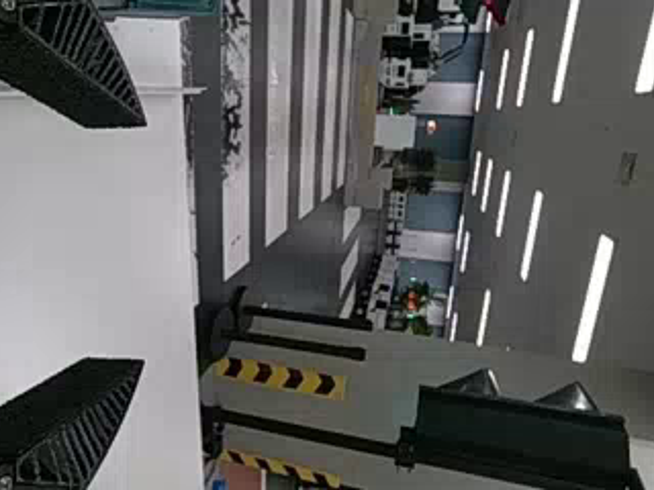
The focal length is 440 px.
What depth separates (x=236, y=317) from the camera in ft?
9.573

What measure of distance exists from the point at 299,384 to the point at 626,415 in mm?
1755

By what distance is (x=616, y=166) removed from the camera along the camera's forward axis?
386.1 cm

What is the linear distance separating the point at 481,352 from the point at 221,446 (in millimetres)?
1808

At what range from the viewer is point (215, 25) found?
2.201 meters

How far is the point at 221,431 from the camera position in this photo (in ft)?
9.002

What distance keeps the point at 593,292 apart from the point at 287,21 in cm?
340.8

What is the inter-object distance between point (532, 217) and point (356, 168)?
2.572 meters

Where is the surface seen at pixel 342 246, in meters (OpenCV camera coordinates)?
(0.232, 0.017, 7.041)

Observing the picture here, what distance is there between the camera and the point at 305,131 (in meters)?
4.093

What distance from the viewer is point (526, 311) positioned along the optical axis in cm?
601.8

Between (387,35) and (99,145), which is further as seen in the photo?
(387,35)

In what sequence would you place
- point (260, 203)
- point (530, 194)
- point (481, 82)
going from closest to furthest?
point (260, 203)
point (530, 194)
point (481, 82)

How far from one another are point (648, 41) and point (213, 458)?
4309 millimetres

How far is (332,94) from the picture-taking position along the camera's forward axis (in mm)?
5015

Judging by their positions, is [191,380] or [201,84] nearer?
[191,380]

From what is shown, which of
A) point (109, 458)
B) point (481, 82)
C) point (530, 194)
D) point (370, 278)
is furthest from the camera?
point (481, 82)

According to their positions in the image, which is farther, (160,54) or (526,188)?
(526,188)

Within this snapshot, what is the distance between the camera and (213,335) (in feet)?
8.297

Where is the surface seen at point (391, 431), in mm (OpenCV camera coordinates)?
(362, 1063, 2537)

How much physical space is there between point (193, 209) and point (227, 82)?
76.0 centimetres

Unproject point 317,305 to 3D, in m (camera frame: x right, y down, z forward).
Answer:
(-0.123, 0.761, 5.607)

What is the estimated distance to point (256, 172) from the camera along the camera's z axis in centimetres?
300.2
